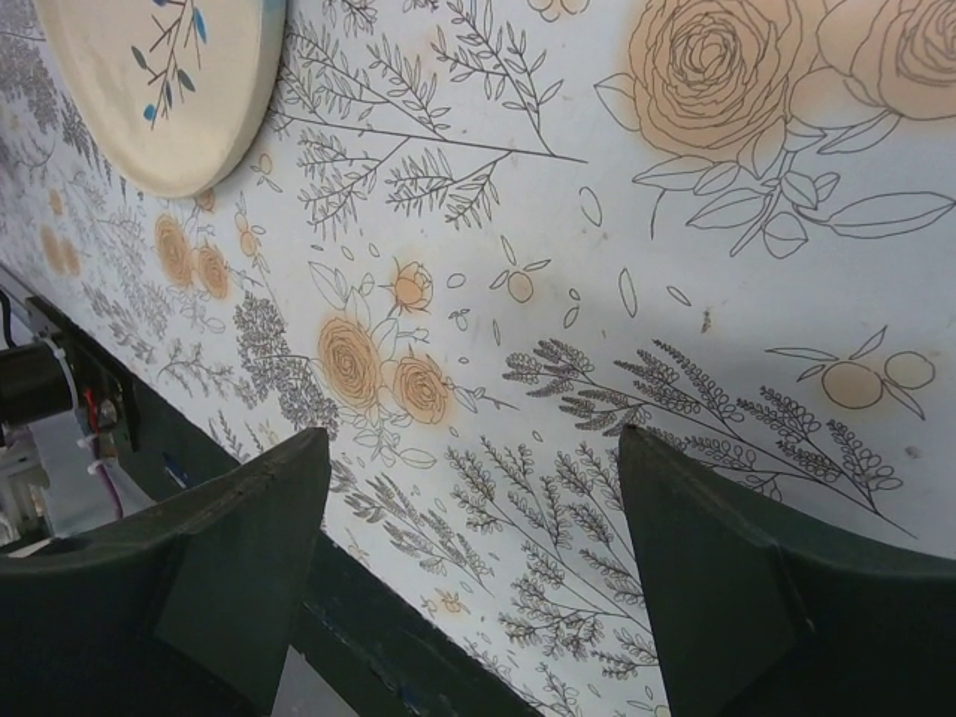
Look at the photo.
- Along the gripper's forward direction, how far do the fingertips have left to the plate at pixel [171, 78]?
- The axial distance from the jaws to the plate is 17.4 cm.
- Relative to the hand, does the plate fall on the left or right?
- Relative to the end effector, the plate falls on the left.
